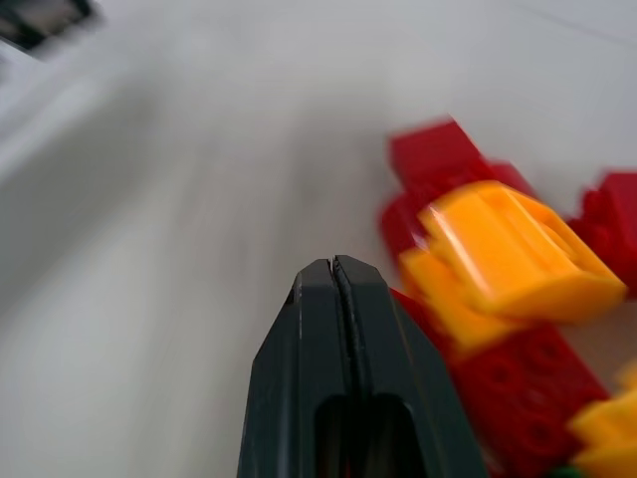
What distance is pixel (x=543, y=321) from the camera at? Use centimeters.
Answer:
10.2 centimeters
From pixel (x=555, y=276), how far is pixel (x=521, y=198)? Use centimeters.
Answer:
2.6 centimeters
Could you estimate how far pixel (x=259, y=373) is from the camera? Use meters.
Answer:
0.063 meters
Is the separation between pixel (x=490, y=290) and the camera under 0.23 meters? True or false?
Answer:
true
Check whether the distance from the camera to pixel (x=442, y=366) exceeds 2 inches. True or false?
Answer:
true
